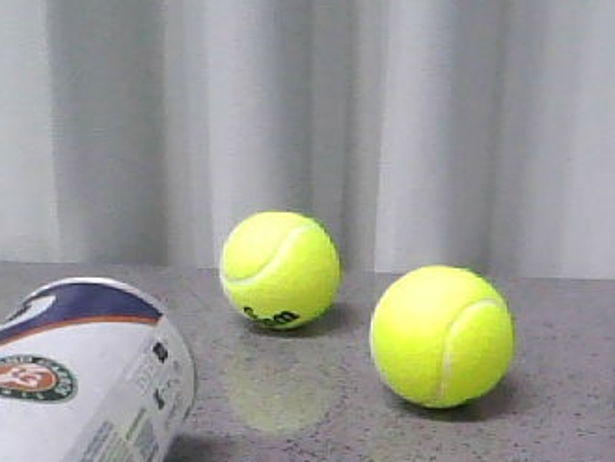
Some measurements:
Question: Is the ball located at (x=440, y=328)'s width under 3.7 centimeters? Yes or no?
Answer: no

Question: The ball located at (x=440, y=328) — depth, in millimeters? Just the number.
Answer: 402

